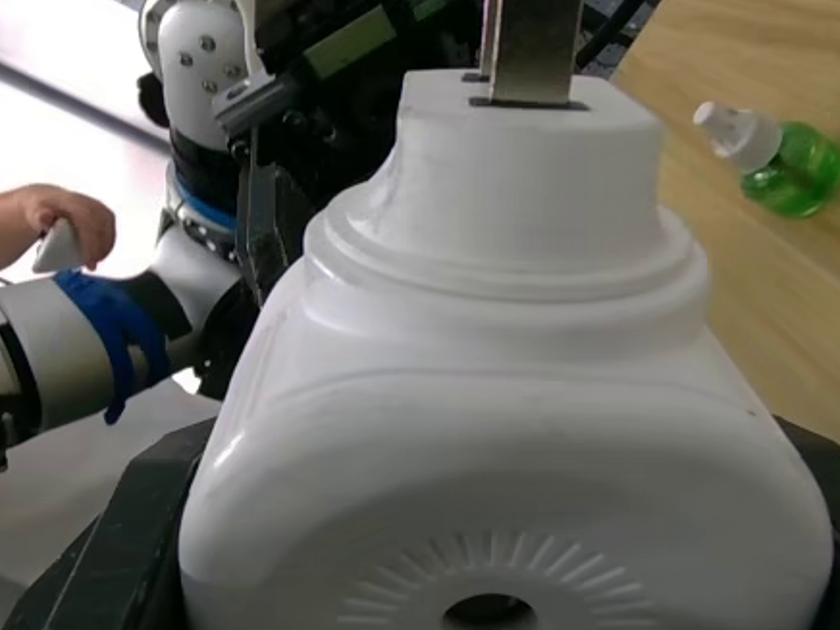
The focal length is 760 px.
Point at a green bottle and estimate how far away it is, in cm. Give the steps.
Pixel: (790, 166)
Edges: (746, 193), (780, 124)
Size in pixels = √((780 - 746)² + (193 - 124)²) = 77 px
True size ≈ 3.7 cm
Depth = focal length × true size / size in pixels = 760 × 3.7 / 77 = 36.5 cm
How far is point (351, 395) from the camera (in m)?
0.06
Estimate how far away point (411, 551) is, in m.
0.06
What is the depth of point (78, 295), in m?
0.33
